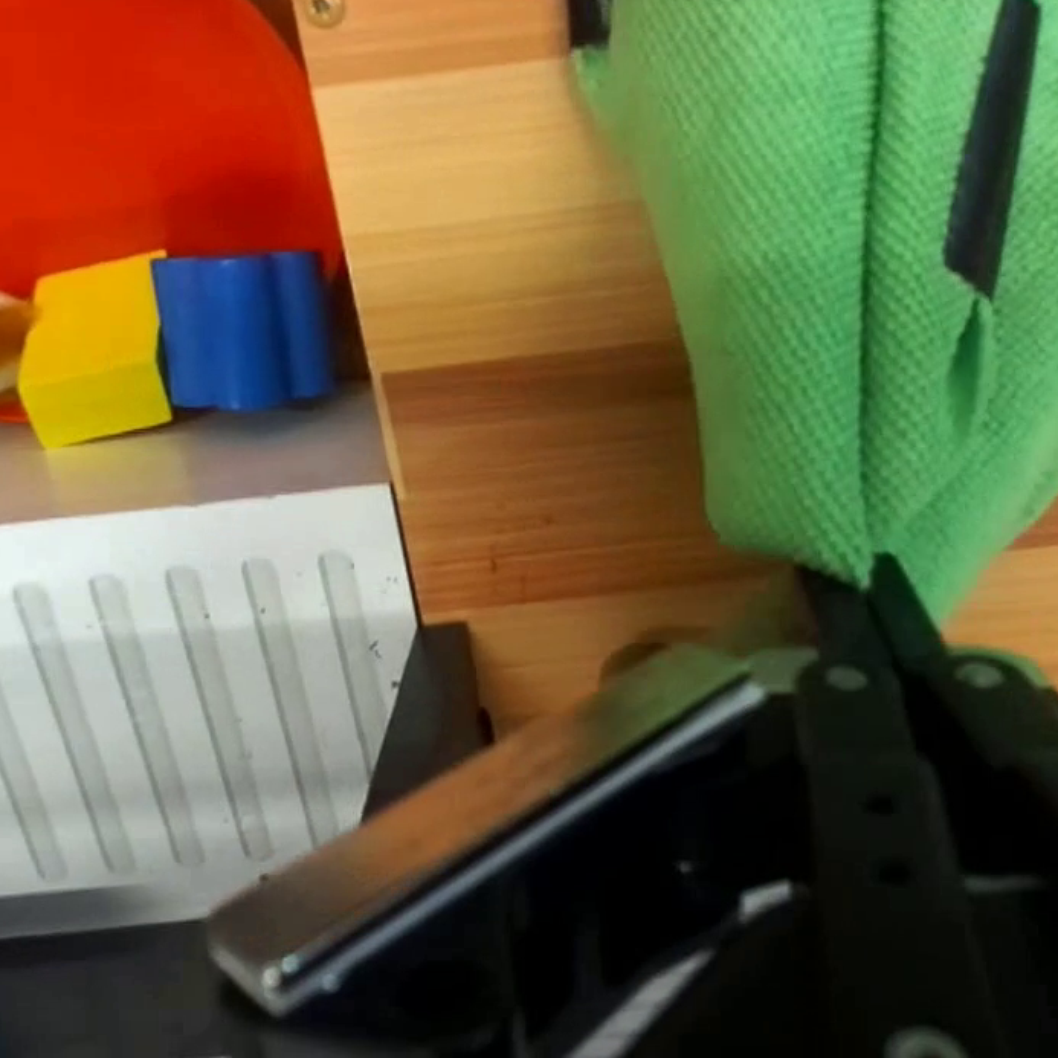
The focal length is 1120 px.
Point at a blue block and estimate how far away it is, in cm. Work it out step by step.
Position in the image: (240, 304)
Endpoints: (162, 338), (328, 323)
Size in pixels = √((328 - 162)² + (338 - 323)²) = 167 px
True size ≈ 4.3 cm
Depth = focal length · true size / size in pixels = 1120 · 4.3 / 167 = 28.8 cm
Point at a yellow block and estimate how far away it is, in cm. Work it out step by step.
Position in the image: (92, 368)
Endpoints: (89, 267), (96, 438)
Size in pixels = √((96 - 89)² + (438 - 267)²) = 171 px
True size ≈ 4.9 cm
Depth = focal length · true size / size in pixels = 1120 · 4.9 / 171 = 32.1 cm
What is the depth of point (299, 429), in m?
0.307
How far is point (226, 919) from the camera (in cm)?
8.7
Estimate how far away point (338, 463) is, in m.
0.279
